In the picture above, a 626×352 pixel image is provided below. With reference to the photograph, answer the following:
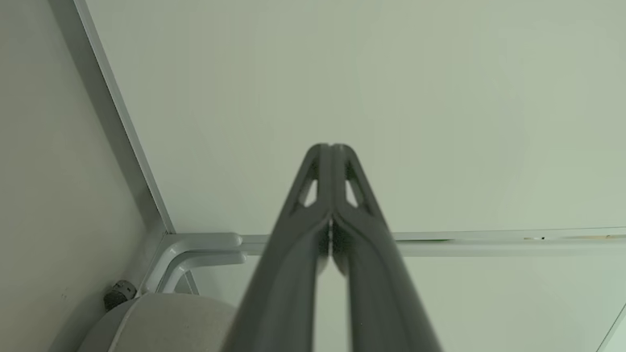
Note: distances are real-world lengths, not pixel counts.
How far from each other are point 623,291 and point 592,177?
412 millimetres

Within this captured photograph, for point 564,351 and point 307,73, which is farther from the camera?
point 564,351

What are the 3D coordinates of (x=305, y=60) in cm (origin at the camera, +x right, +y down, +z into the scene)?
(-1.2, -21.3, 71.6)

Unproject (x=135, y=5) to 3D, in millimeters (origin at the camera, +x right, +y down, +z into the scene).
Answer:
(-309, -299, 673)

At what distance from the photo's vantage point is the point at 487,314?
1076mm

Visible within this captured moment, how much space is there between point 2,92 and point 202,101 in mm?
320

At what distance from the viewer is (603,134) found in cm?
74.8

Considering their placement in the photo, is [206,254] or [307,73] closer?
[307,73]

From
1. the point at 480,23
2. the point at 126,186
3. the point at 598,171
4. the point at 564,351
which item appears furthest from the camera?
the point at 564,351

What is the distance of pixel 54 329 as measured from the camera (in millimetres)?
676

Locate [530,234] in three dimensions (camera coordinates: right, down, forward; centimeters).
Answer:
(51.9, 14.0, 92.1)

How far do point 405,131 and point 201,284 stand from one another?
704 mm

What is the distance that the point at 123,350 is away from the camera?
2.276 feet

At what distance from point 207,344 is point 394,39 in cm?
62.8

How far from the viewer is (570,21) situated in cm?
62.9

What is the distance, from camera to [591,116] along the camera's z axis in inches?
28.61

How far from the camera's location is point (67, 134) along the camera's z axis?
0.737 meters

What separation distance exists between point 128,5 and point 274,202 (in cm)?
49.3

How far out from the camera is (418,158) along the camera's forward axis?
0.817 m

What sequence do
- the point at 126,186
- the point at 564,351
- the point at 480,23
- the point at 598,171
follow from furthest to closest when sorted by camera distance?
the point at 564,351 > the point at 126,186 > the point at 598,171 > the point at 480,23

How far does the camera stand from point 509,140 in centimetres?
77.5

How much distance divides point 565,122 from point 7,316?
1.011m

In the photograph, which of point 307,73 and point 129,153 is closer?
point 307,73
